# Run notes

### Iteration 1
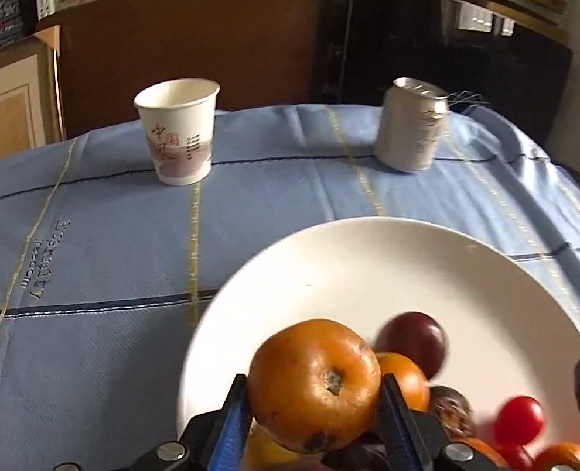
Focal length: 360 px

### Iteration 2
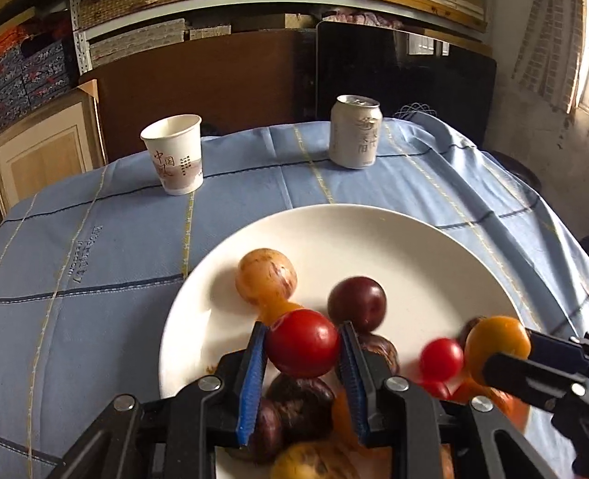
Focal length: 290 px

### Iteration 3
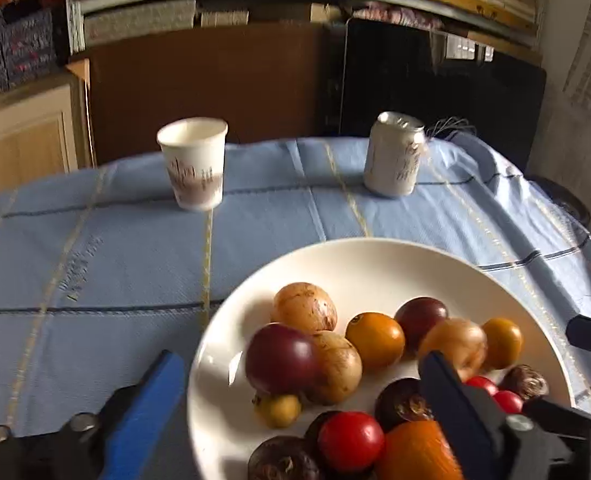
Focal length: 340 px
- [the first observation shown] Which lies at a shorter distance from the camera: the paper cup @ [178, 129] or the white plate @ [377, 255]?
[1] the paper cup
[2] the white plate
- [2]
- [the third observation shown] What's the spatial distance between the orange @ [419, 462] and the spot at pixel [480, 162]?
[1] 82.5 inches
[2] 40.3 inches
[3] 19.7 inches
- [3]
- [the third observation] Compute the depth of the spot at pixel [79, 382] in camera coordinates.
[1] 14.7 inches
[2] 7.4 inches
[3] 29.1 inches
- [2]
